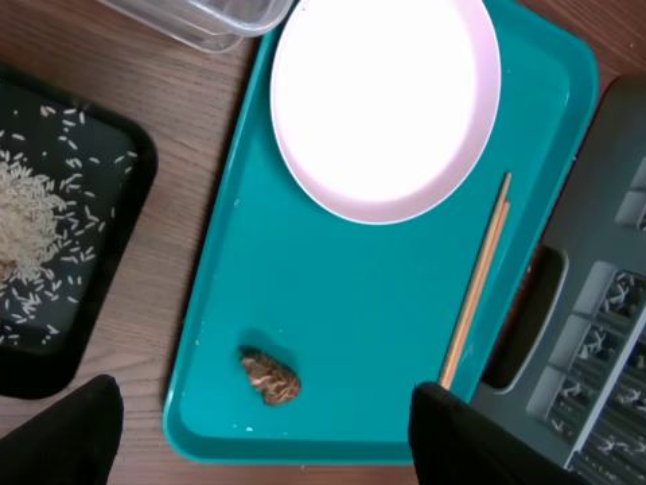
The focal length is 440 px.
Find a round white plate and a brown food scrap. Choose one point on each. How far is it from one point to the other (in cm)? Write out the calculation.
Round white plate: at (384, 93), depth ~ 32.4 cm
Brown food scrap: at (273, 379), depth ~ 34.1 cm
Gap in the image plane ~ 23.2 cm
Depth gap = 34.1 - 32.4 = 1.7 cm
Straight-line distance = sqrt(gap in the image plane**2 + depth gap**2) = sqrt(23.2**2 + 1.7**2) = 23.3 cm
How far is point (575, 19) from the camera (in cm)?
36.5
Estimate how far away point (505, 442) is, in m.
0.07
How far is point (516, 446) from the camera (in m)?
0.07
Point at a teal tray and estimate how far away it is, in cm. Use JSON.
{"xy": [327, 290], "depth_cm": 36.3}
